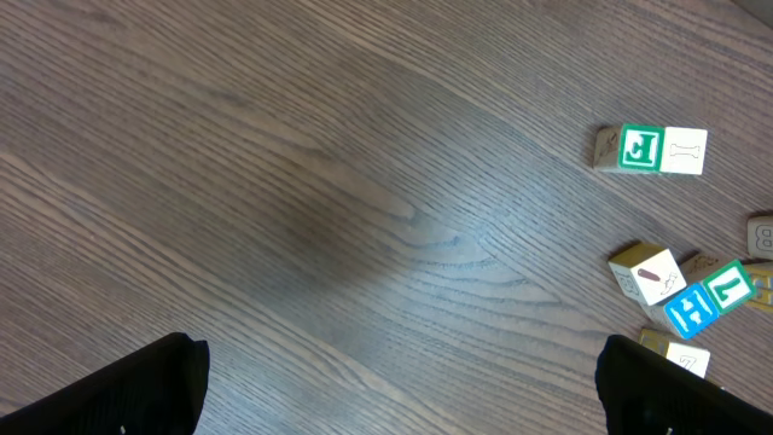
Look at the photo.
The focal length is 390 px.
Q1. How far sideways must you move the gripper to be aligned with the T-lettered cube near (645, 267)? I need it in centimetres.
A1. Should be 17.9 cm right.

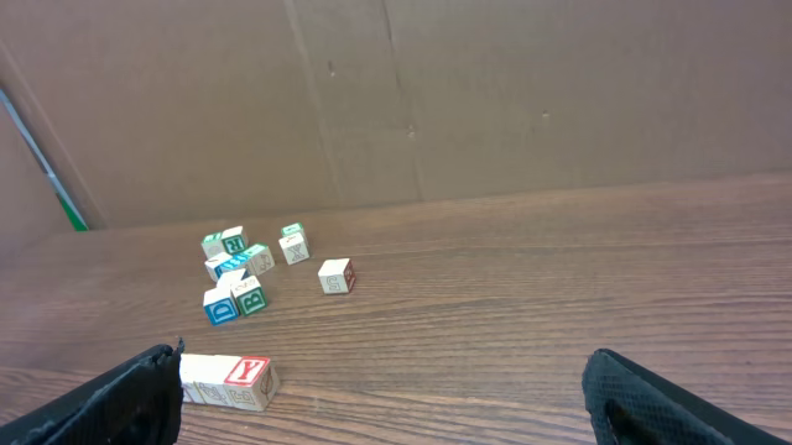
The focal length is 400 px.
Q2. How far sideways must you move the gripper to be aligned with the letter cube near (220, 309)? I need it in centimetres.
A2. Should be 19.8 cm left.

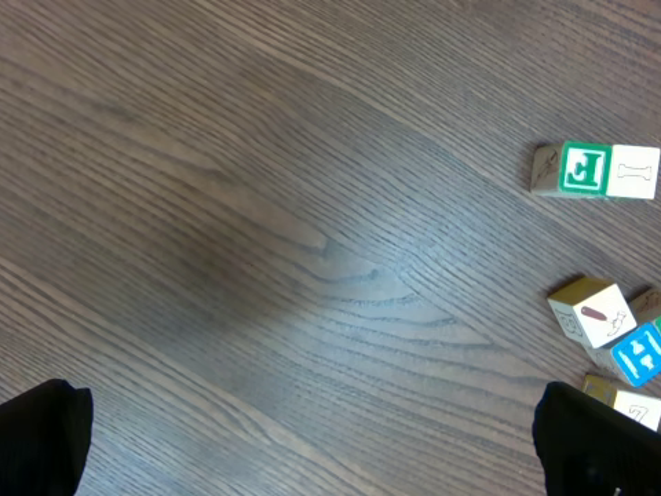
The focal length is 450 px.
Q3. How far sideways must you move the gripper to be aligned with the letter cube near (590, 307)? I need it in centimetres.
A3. Should be 17.9 cm right.

